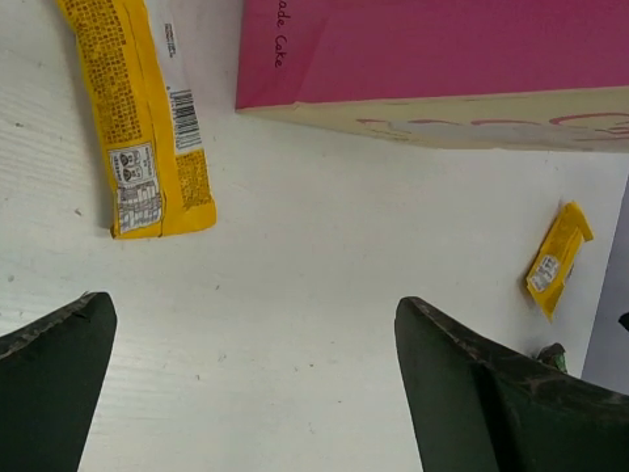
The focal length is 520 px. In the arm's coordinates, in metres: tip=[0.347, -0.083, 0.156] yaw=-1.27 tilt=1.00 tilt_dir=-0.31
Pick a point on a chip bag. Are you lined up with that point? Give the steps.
Chip bag: at (113, 1)
Spot straight below the gripper: (74, 257)
Gap right in the image ≈ 0.013 m
Gap up in the image ≈ 0.116 m
Image right, in the arm's axes = (cos(yaw), sin(yaw)) = (cos(-1.27), sin(-1.27)) = (0.296, -0.955)
Image up, in the arm's axes = (-sin(yaw), cos(yaw)) = (0.955, 0.296)
Move = gap right · image right + gap up · image up = 0.013 · (0.296, -0.955) + 0.116 · (0.955, 0.296) = (0.115, 0.022) m
Target = tip + move = (0.347, -0.083) + (0.115, 0.022) = (0.462, -0.061) m
Distance to move = √(0.115² + 0.022²) = 0.117 m
Lined up (within 0.02 m)? 0.117 ≥ 0.02, so no
